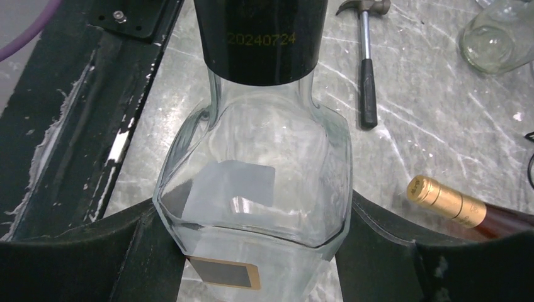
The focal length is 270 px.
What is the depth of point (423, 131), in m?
0.319
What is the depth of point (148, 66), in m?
0.295
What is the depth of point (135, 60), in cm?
29.4
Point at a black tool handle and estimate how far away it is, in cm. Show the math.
Location: (368, 97)
Opposite edges: (365, 59), (369, 129)
Span in the image = sqrt((369 - 365)^2 + (129 - 59)^2) = 70 px
True span: about 8.3 cm
Depth = focal length * true span / span in the image = 270 * 8.3 / 70 = 32.0 cm
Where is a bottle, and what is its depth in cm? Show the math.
Location: (497, 221)
Opposite edges: (463, 225), (473, 198)
Span in the image = sqrt((473 - 463)^2 + (225 - 198)^2) = 29 px
True span: about 2.8 cm
Depth = focal length * true span / span in the image = 270 * 2.8 / 29 = 26.1 cm
